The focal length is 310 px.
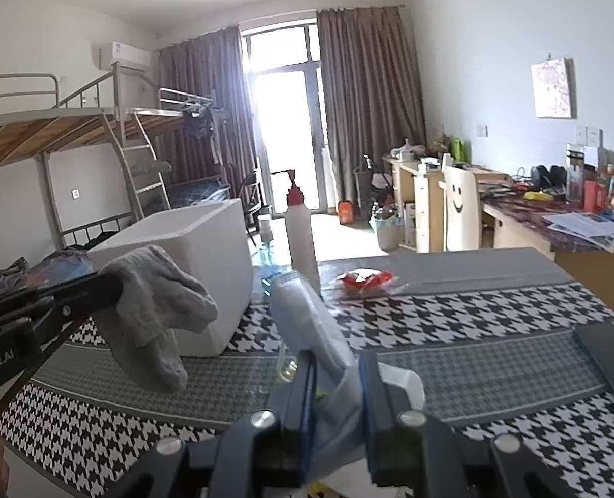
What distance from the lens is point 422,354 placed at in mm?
312

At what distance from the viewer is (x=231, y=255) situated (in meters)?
0.413

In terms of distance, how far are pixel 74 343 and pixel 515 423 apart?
64.8 cm

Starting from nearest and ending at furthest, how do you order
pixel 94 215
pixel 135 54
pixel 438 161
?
pixel 438 161
pixel 94 215
pixel 135 54

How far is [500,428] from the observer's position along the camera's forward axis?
0.643 ft

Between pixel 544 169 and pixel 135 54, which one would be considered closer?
pixel 544 169

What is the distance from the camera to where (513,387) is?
0.233 metres

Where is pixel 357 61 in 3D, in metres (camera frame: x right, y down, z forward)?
(0.537, -2.262, 3.209)

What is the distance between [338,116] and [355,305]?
3.452m

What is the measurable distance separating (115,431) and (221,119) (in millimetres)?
3644

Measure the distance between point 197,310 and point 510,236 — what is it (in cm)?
93.2

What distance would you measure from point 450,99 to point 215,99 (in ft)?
8.842

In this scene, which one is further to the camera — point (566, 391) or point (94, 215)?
point (94, 215)

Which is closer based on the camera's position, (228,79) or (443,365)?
(443,365)

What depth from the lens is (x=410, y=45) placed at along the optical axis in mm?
3057

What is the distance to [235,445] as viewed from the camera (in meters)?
0.060

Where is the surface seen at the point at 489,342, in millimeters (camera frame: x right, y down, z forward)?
(210, 106, 305)

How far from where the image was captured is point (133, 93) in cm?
304.6

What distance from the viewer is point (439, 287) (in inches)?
17.52

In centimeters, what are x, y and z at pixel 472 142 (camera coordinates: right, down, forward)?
(125.8, -86.9, 208.5)

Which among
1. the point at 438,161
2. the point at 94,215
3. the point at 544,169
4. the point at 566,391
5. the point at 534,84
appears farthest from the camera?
the point at 94,215

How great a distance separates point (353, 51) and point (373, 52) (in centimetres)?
23.5

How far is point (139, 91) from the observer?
317.9 centimetres
